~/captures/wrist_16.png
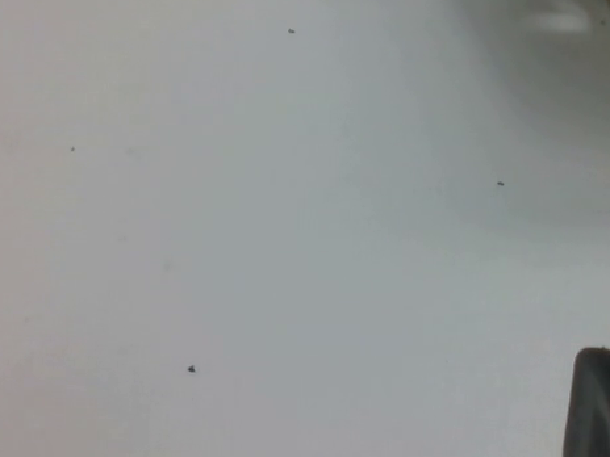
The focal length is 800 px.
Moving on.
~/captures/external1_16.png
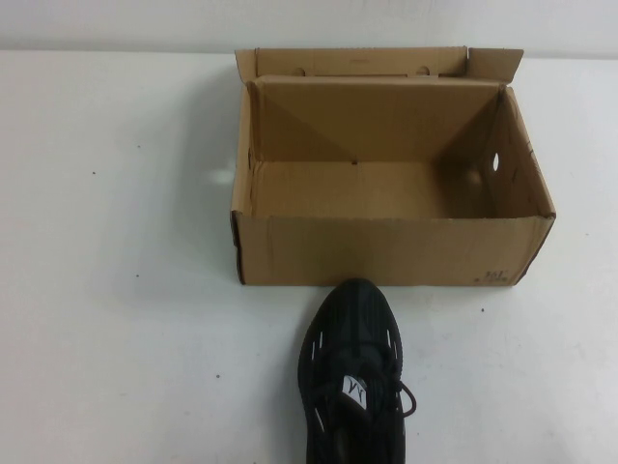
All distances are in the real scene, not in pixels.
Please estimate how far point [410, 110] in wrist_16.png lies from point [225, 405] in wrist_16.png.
approx. 8.0 inches
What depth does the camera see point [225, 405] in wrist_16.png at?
approx. 10.7 inches
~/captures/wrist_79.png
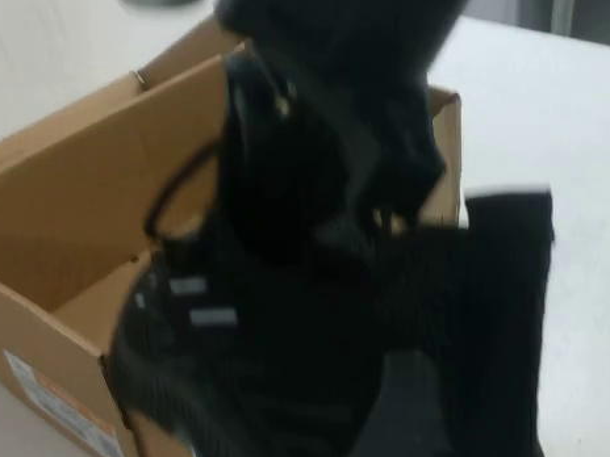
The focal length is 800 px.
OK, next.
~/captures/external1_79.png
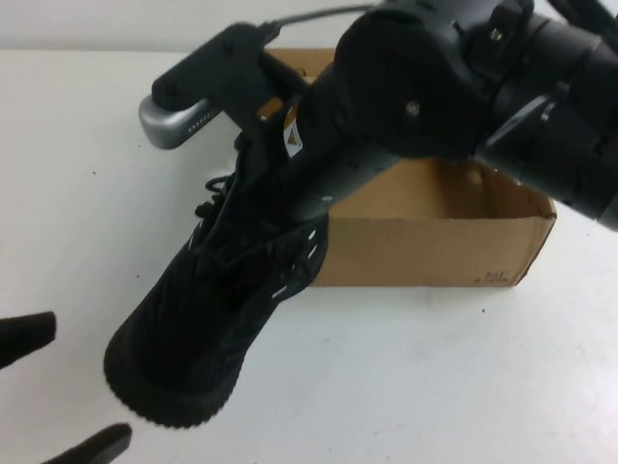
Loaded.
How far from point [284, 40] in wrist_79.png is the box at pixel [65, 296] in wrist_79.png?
approx. 18.3 inches
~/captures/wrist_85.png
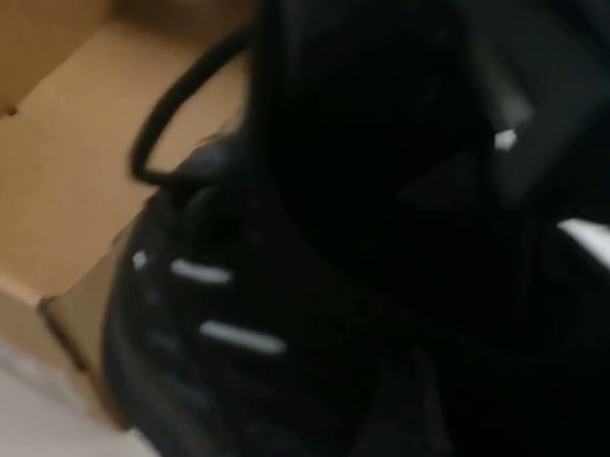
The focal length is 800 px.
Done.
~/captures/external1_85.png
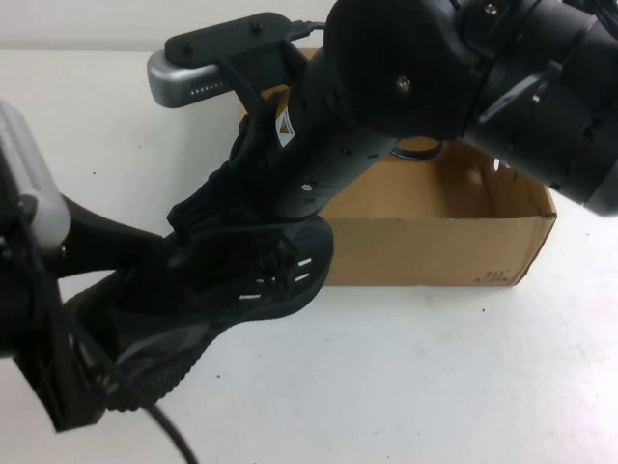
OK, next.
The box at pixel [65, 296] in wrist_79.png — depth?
approx. 24.5 inches
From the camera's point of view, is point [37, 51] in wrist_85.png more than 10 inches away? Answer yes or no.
yes
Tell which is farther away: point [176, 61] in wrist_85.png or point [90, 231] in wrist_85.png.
point [176, 61] in wrist_85.png
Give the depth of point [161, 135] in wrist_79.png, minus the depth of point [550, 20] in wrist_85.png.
21.8 inches
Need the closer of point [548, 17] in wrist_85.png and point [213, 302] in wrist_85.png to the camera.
point [548, 17] in wrist_85.png
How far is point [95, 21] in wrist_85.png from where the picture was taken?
approx. 22.3 inches
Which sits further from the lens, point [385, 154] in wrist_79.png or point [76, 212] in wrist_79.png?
point [76, 212] in wrist_79.png
